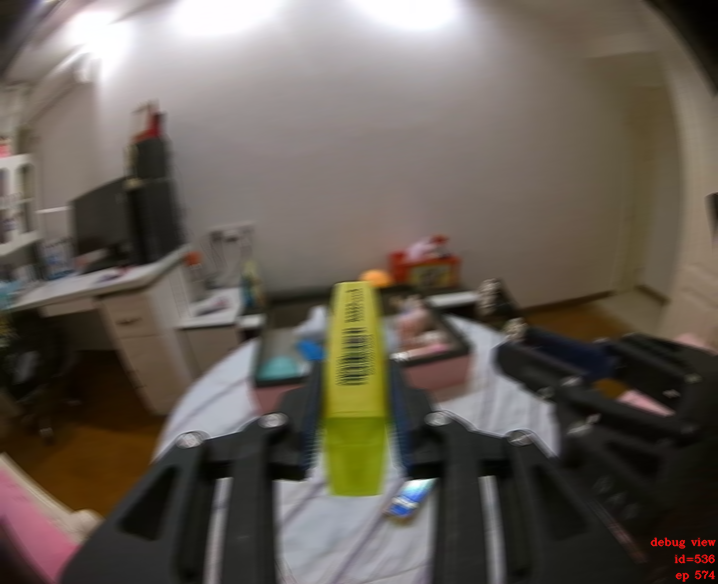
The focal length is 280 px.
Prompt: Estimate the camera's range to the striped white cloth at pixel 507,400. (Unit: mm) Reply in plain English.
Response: Around 292 mm.

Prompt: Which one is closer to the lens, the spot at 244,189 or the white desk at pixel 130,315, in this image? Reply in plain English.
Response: Closer: the white desk at pixel 130,315

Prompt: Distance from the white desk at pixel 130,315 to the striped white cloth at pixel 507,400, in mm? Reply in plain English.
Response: Straight line: 1222 mm.

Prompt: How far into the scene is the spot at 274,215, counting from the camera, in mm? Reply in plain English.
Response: Somewhere near 1328 mm.

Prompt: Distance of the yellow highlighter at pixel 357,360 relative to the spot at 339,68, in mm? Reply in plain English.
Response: Best guess: 1545 mm.

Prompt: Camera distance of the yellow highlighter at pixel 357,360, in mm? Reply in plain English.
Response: It's 111 mm away.

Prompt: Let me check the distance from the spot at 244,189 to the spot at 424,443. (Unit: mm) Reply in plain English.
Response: roughly 1430 mm

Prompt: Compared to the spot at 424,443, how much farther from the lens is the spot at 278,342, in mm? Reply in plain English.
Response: The spot at 278,342 is farther by 377 mm.

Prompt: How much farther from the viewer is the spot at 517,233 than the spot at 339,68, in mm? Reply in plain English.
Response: It's 523 mm farther away.

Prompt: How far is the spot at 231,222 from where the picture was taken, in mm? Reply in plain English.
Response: Estimated at 1299 mm.

